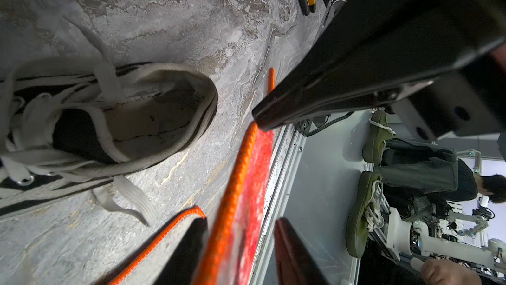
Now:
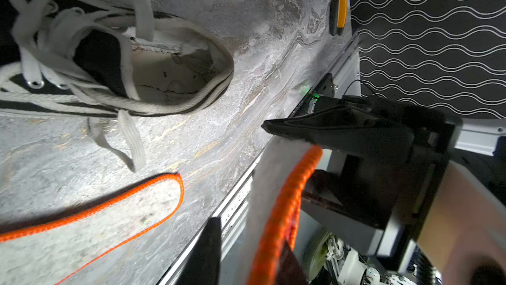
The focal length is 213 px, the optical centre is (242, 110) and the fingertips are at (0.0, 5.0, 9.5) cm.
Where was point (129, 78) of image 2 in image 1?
[111, 145]
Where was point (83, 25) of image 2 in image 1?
[51, 110]
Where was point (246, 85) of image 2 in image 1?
[237, 95]
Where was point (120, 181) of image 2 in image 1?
[142, 235]
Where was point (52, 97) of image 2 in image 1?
[46, 187]
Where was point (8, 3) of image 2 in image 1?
out of view
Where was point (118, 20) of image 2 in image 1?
[84, 92]
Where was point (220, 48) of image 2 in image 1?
[196, 75]
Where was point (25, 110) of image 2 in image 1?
[24, 208]
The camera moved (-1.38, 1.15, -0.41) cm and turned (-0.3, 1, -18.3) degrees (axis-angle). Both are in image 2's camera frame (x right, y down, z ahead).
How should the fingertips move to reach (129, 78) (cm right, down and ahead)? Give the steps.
Match in image 1: (111, 145)
Lens distortion: small
Corrected for the turn = (111, 145) rotated by (0.3, -1, 18.3) degrees = (102, 100)
Shift in x = 102 − 129 = -27 px
Pixels from centre = 102 − 242 = -140 px
Depth = (focal length × move right − pixels from centre × move ahead) ÷ shift = (213 × (-1.38) − (-140) × (-0.41)) ÷ (-27) = (-293.94 − 57.4) ÷ (-27) = -351.34 ÷ (-27) = 13.0 cm
Right of the camera ≈ -6.9 cm
Down from the camera ≈ -1.8 cm
From the fingertips = (right, down, depth) − fingertips = (-6.9, -1.8, 13.0) − (0.0, 5.0, 9.5) = (-6.9, -6.8, 3.5) cm
Between the fingers? no
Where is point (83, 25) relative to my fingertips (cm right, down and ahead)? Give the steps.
Match in image 1: (51, 110)
Lens distortion: small
Corrected for the turn = (51, 110) rotated by (0.3, -1, 18.3) degrees = (54, 47)
Shift in x = 54 − 83 = -29 px
Pixels from centre = 54 − 242 = -188 px
Depth = (focal length × move right − pixels from centre × move ahead) ÷ shift = (213 × (-1.38) − (-188) × (-0.41)) ÷ (-29) = (-293.94 − 77.08) ÷ (-29) = -371.02 ÷ (-29) = 12.8 cm
Right of the camera ≈ -9.6 cm
Down from the camera ≈ -4.8 cm
From the fingertips = (right, down, depth) − fingertips = (-9.6, -4.8, 12.8) − (0.0, 5.0, 9.5) = (-9.6, -9.8, 3.3) cm
Between the fingers? no
